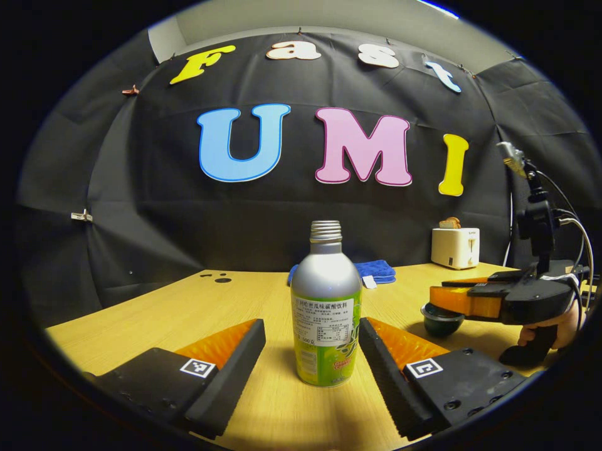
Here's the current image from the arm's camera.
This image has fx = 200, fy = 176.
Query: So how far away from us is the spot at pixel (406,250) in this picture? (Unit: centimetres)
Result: Depth: 64.0 cm.
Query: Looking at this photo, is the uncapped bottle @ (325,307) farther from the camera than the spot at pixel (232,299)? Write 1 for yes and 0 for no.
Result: 0
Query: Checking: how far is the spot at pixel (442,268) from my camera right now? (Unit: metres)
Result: Around 0.567 m.
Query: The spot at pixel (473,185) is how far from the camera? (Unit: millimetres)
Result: 577 mm from the camera.
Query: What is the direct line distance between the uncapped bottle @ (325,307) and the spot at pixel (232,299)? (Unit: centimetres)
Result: Estimated: 34.4 cm.
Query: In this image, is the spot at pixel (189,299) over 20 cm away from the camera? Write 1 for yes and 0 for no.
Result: 1
